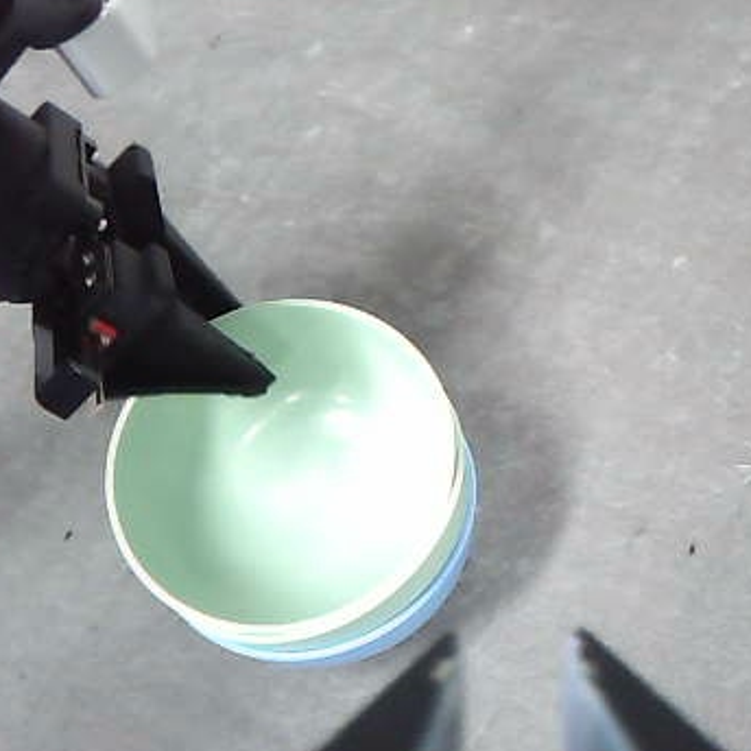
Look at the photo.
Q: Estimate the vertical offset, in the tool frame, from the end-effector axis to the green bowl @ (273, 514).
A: down: 10.3 centimeters
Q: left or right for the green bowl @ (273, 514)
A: left
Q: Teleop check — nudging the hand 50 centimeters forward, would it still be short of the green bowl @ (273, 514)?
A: no
